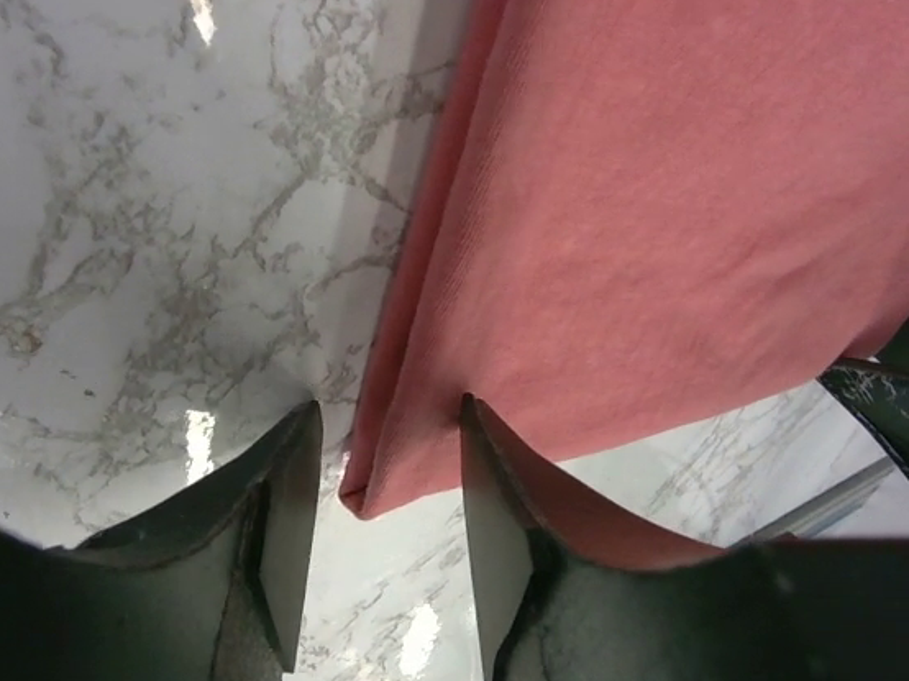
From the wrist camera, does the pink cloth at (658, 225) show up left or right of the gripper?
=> right
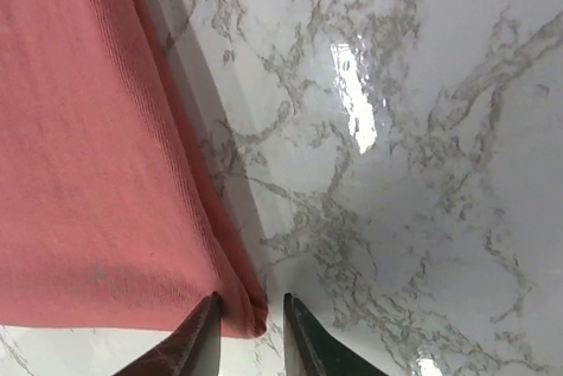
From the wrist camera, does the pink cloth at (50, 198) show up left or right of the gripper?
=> left
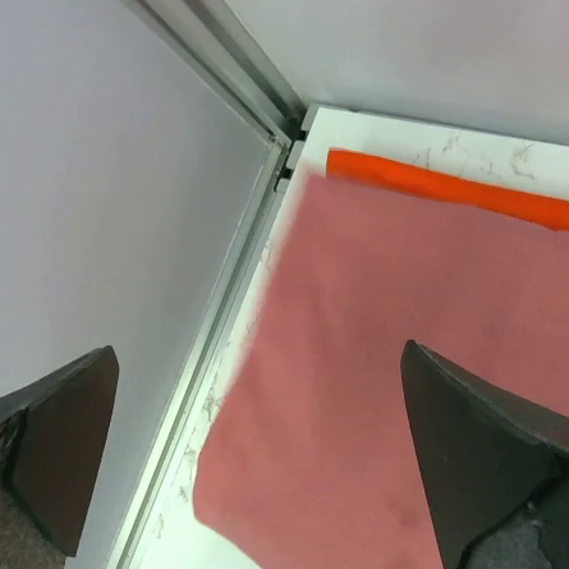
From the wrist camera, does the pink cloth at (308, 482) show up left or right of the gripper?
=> right
